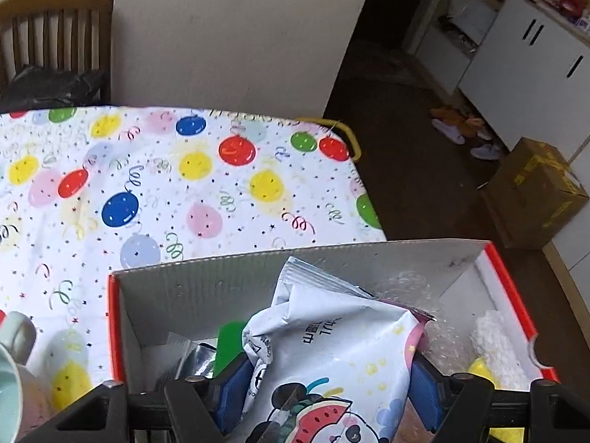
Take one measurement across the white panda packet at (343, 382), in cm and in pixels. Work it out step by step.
True size ~ 5.9 cm
Edge pixels: (248, 358), (406, 399)
Size in the image = sqrt((406 - 248)**2 + (399 - 358)**2) = 163 px
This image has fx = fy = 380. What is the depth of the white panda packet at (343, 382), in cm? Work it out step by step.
Distance = focal length * true size / size in the image = 380 * 5.9 / 163 = 13.8 cm
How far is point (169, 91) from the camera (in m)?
1.021
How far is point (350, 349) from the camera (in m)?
0.136
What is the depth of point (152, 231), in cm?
32.5
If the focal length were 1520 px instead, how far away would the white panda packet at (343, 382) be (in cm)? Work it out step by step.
Distance = focal length * true size / size in the image = 1520 * 5.9 / 163 = 55.0 cm
